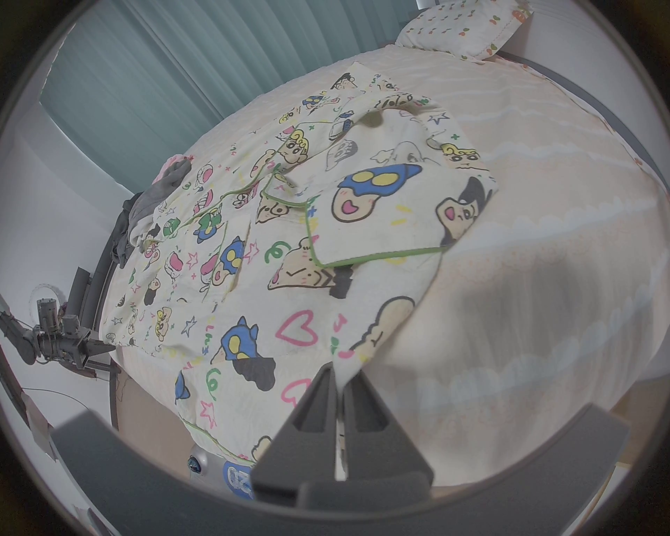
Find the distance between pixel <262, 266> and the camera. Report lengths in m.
I'd estimate 0.128 metres.
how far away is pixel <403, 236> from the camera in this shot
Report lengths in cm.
It's roughly 8.6 centimetres from the lens.
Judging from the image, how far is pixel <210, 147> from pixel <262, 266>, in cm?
That's roughly 74.4 centimetres.
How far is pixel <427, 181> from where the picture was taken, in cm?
9.1 centimetres from the camera.
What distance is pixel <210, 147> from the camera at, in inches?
20.7 inches or so.
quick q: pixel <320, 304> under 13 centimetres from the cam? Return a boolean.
True
